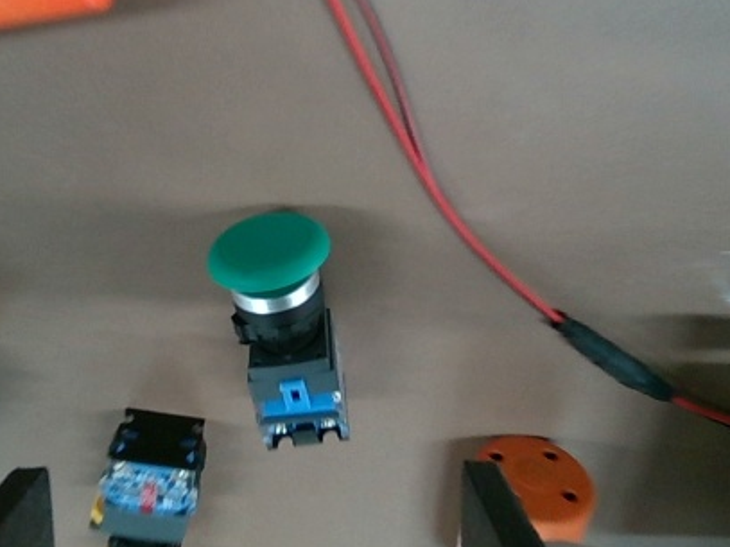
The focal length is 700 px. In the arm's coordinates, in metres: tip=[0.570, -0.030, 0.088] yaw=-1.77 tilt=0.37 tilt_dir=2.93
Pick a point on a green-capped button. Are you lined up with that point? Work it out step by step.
Green-capped button: pixel (271, 314)
Spot straight below the gripper: (272, 327)
Error right in the picture ≈ 0.000 m
Error up in the picture ≈ 0.005 m
Picture right, in the arm's axes = (cos(yaw), sin(yaw)) = (cos(-1.77), sin(-1.77)) = (-0.198, -0.980)
Picture up, in the arm's axes = (-sin(yaw), cos(yaw)) = (0.980, -0.198)
Move = error right * picture right + error up * picture up = 0.000 * (-0.198, -0.980) + 0.005 * (0.980, -0.198) = (0.005, -0.001) m
Target = tip + move = (0.570, -0.030) + (0.005, -0.001) = (0.575, -0.031) m
Length of the move = sqrt(0.005^2 + (-0.001)^2) = 0.005 m
Lined up (within 0.02 m)? 0.005 < 0.02, so yes
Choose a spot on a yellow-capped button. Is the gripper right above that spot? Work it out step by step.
Yellow-capped button: pixel (147, 512)
Spot straight below the gripper: (272, 327)
Error right in the picture ≈ -0.052 m
Error up in the picture ≈ -0.087 m
Picture right, in the arm's axes = (cos(yaw), sin(yaw)) = (cos(-1.77), sin(-1.77)) = (-0.198, -0.980)
Picture up, in the arm's axes = (-sin(yaw), cos(yaw)) = (0.980, -0.198)
Move = error right * picture right + error up * picture up = -0.052 * (-0.198, -0.980) + (-0.087) * (0.980, -0.198) = (-0.075, 0.068) m
Target = tip + move = (0.570, -0.030) + (-0.075, 0.068) = (0.495, 0.038) m
Length of the move = sqrt((-0.075)^2 + 0.068^2) = 0.101 m
Lined up (within 0.02 m)? 0.101 >= 0.02, so no
